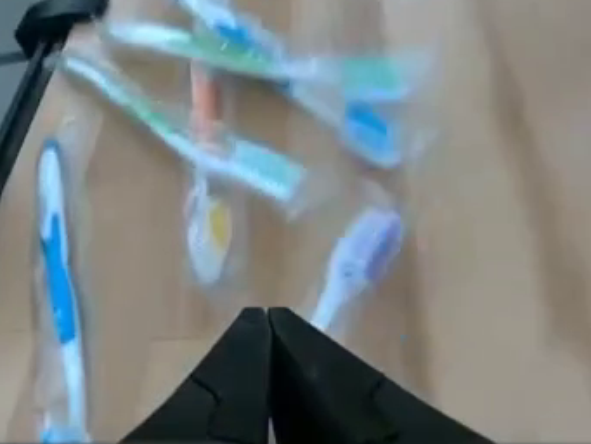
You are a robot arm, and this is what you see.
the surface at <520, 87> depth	10 in
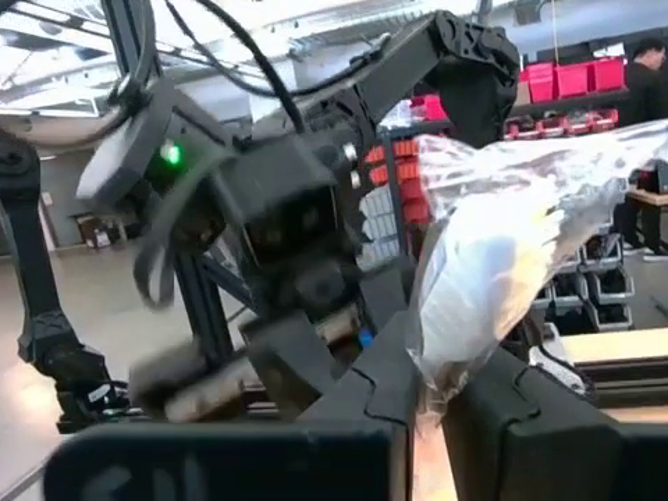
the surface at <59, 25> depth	165 in
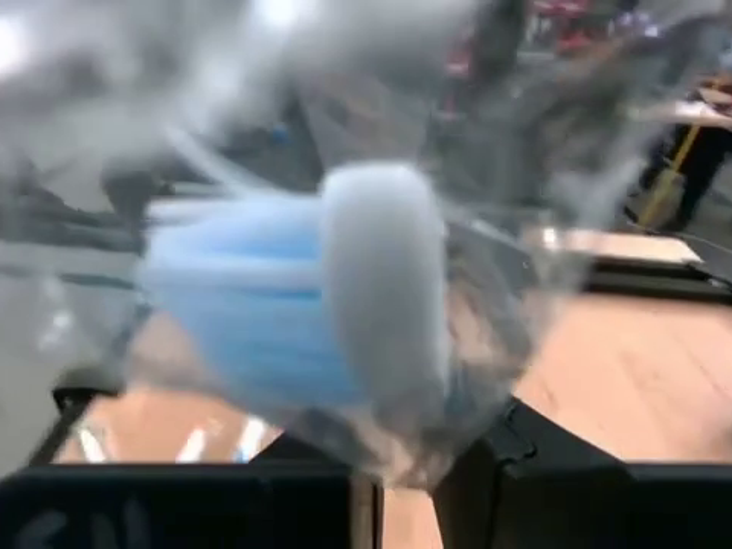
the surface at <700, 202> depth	114 in
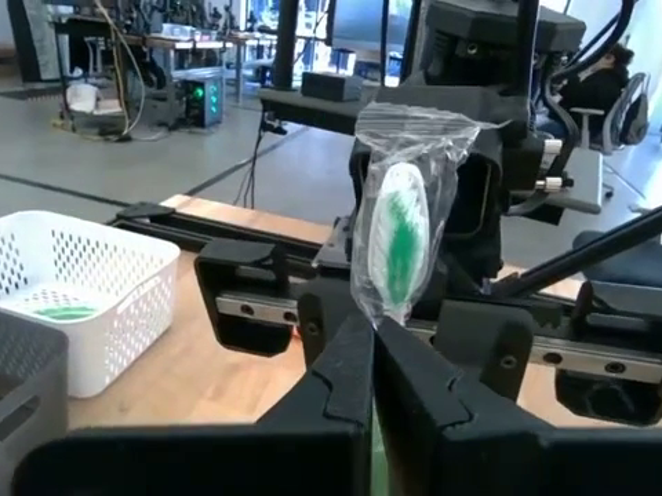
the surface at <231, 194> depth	127 in
